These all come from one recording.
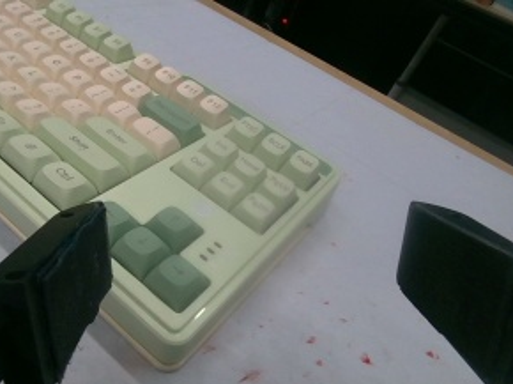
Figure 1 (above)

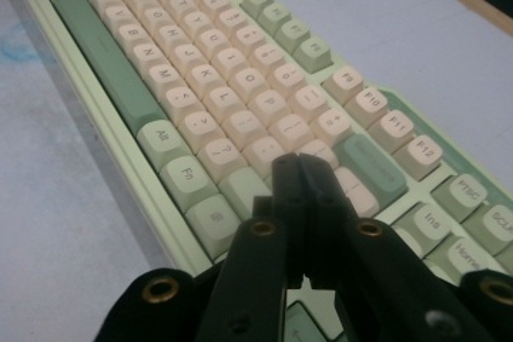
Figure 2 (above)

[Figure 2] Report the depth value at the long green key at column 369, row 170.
5.6 inches
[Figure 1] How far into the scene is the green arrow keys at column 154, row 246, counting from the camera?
5.9 inches
